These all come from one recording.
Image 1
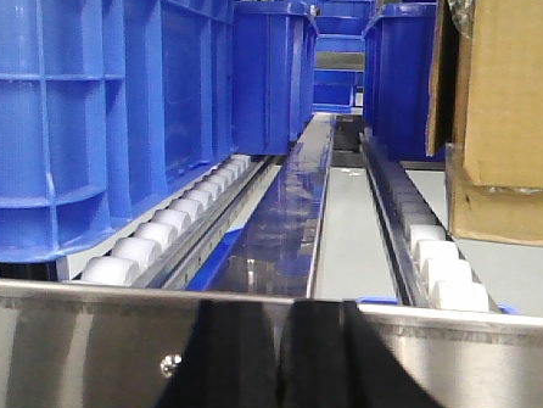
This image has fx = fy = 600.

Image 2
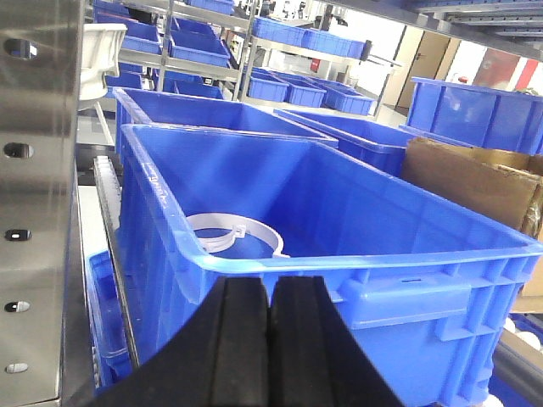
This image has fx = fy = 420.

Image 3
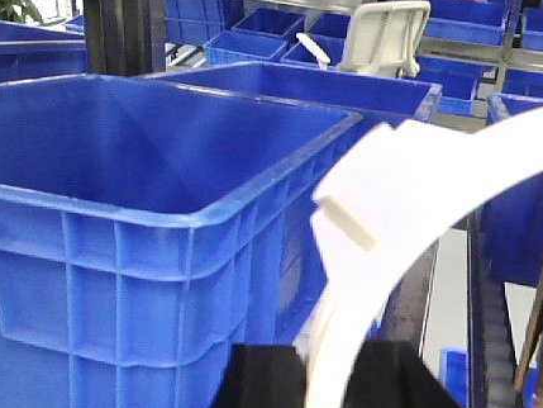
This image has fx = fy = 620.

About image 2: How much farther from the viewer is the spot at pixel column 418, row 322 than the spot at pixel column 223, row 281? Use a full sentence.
Depth-wise, the spot at pixel column 418, row 322 exceeds the spot at pixel column 223, row 281 by 23.5 centimeters.
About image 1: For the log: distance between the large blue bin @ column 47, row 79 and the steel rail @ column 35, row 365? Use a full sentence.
As the crow flies, the large blue bin @ column 47, row 79 to the steel rail @ column 35, row 365 is 11.7 centimeters.
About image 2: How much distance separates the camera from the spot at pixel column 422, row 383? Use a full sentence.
The estimated depth of the spot at pixel column 422, row 383 from the camera is 38.0 centimeters.
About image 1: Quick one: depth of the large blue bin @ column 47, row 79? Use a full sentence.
The camera sees the large blue bin @ column 47, row 79 at a depth of 25.7 centimeters.
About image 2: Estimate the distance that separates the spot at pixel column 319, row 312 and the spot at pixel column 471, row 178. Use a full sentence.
A string stretched from the spot at pixel column 319, row 312 to the spot at pixel column 471, row 178 would measure 65.5 centimeters.
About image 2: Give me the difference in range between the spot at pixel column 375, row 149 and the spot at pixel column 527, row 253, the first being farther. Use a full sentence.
The extra depth of the spot at pixel column 375, row 149 over the spot at pixel column 527, row 253 is 47.8 centimeters.
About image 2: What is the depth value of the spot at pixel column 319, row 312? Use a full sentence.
From where the picture was taken, the spot at pixel column 319, row 312 is about 9.4 centimeters away.
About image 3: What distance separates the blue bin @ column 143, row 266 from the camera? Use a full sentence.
The blue bin @ column 143, row 266 has a depth from the camera of 30.3 centimeters.
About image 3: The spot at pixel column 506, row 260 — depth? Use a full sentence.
The spot at pixel column 506, row 260 is at a depth of 69.3 centimeters.
